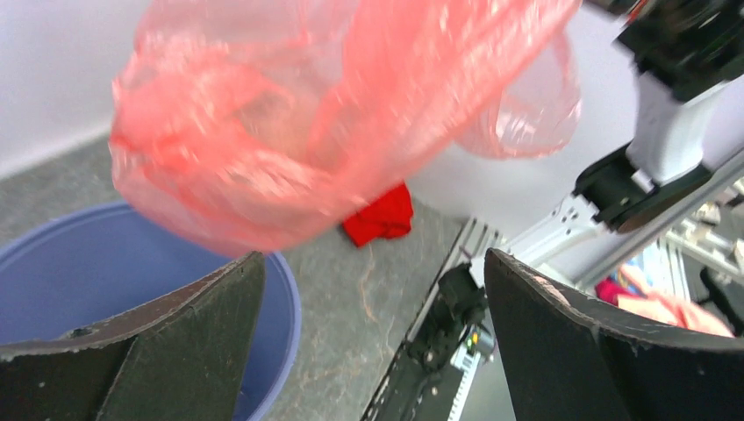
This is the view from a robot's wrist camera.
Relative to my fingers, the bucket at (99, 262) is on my left.
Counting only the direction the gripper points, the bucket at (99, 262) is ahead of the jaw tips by 4.5 inches.
